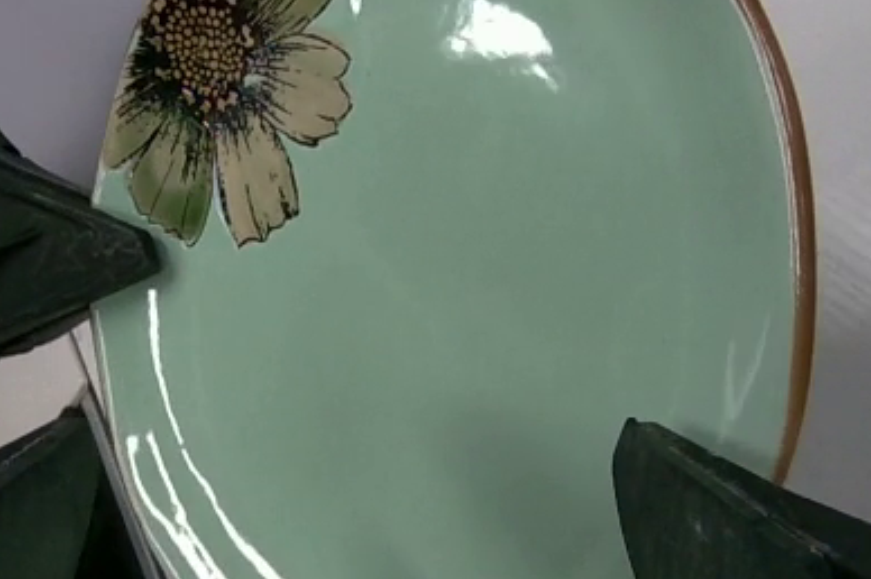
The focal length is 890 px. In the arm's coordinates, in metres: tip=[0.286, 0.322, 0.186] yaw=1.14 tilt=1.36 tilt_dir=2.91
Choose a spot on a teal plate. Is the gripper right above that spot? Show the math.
Teal plate: at (454, 144)
Spot straight below the gripper: (460, 472)
Gap right in the image ≈ 0.016 m
Gap up in the image ≈ 0.059 m
Image right, in the arm's axes = (cos(yaw), sin(yaw)) = (cos(1.14), sin(1.14)) = (0.418, 0.909)
Image up, in the arm's axes = (-sin(yaw), cos(yaw)) = (-0.909, 0.418)
Move = gap right × image right + gap up × image up = 0.016 × (0.418, 0.909) + 0.059 × (-0.909, 0.418) = (-0.047, 0.039) m
Target = tip + move = (0.286, 0.322) + (-0.047, 0.039) = (0.239, 0.361) m
Length of the move = √((-0.047)² + 0.039²) = 0.061 m
Lined up (within 0.02 m)? 0.061 ≥ 0.02, so no
